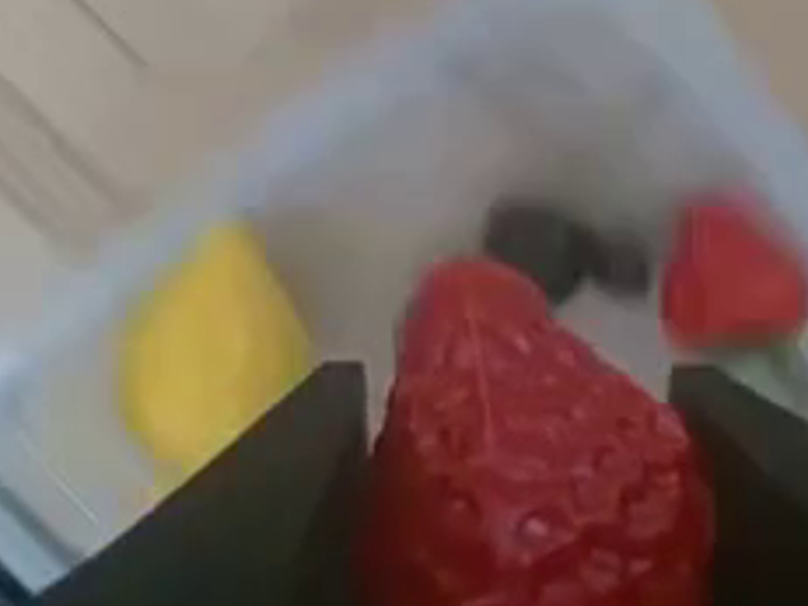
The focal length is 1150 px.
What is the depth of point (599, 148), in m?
0.26
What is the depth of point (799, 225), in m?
0.26
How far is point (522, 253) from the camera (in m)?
0.26
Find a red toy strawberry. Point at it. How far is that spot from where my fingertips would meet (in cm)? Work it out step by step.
Where the fingertips would meet: at (544, 414), depth ≈ 10.9 cm
Red toy strawberry: at (540, 506), depth ≈ 8.7 cm
Ahead = object depth - fingertip depth = 8.7 - 10.9 = -2.2 cm
Right of the fingertips ≈ -0.2 cm
Down from the fingertips ≈ 0.3 cm
Straight-line distance = sqrt(ahead^2 + right^2 + down^2) = sqrt((-2.2)^2 + (-0.2)^2 + 0.3^2) = 2.2 cm
